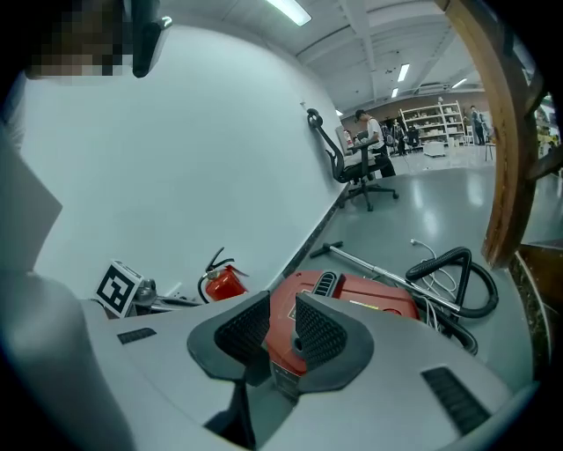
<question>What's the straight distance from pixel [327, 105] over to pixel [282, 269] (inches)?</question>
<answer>Approximately 113.7in.</answer>
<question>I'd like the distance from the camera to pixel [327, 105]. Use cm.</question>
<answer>Somewhere near 193.0cm.</answer>
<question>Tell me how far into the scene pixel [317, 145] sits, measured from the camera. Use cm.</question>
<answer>I'd estimate 132.4cm.</answer>
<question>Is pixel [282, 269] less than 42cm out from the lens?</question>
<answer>Nope</answer>
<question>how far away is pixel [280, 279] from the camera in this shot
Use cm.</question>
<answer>79.2cm from the camera.</answer>
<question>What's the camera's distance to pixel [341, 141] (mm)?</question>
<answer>Approximately 1982mm.</answer>
